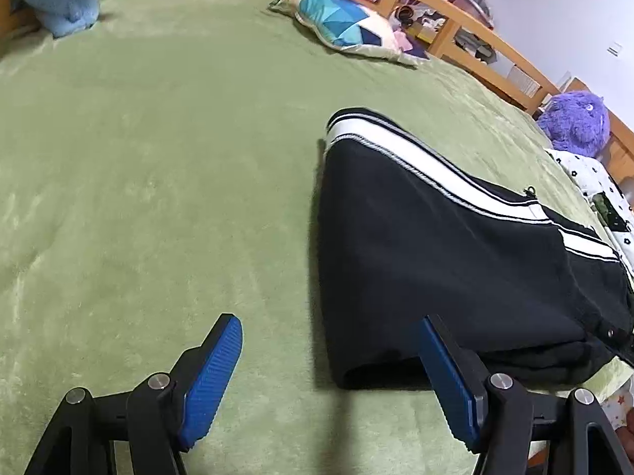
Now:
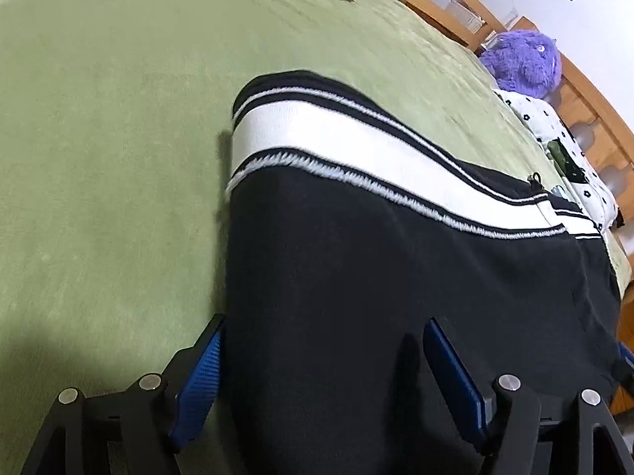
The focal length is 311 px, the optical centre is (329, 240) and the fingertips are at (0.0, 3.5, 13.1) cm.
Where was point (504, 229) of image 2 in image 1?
[493, 213]
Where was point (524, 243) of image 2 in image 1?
[509, 223]
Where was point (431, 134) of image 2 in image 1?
[457, 165]
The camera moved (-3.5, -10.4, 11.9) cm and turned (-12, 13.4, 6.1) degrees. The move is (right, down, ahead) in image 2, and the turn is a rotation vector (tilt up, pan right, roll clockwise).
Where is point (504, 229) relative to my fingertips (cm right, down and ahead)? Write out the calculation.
In image 1: (493, 213)
Lens distortion: noticeable, but triangulation still works here
With the camera's turn undone = (493, 213) rotated by (12, -13.4, -6.1) degrees = (407, 137)
Shift in x = 407 − 504 = -97 px
Pixels from centre = 407 − 329 = 78 px
Depth = (focal length × move right − pixels from centre × move ahead) ÷ shift = (311 × (-3.5) − 78 × 11.9) ÷ (-97) = (-1088.5 − 928.2) ÷ (-97) = -2016.7 ÷ (-97) = 20.8 cm
Right of the camera ≈ 13.2 cm
Down from the camera ≈ -0.8 cm
Offset = (right, down, depth) − fingertips = (13.2, -0.8, 20.8) − (0.0, 3.5, 13.1) = (13.2, -4.3, 7.7) cm
Would closing now pinch that exact spot? no
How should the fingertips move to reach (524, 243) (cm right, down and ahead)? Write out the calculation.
In image 1: (509, 223)
Lens distortion: noticeable, but triangulation still works here
With the camera's turn undone = (509, 223) rotated by (12, -13.4, -6.1) degrees = (421, 146)
Shift in x = 421 − 524 = -103 px
Pixels from centre = 421 − 329 = 92 px
Depth = (focal length × move right − pixels from centre × move ahead) ÷ shift = (311 × (-3.5) − 92 × 11.9) ÷ (-103) = (-1088.5 − 1094.8) ÷ (-103) = -2183.3 ÷ (-103) = 21.2 cm
Right of the camera ≈ 15.5 cm
Down from the camera ≈ 0.3 cm
Offset = (right, down, depth) − fingertips = (15.5, 0.3, 21.2) − (0.0, 3.5, 13.1) = (15.5, -3.2, 8.1) cm
Would closing now pinch that exact spot? no
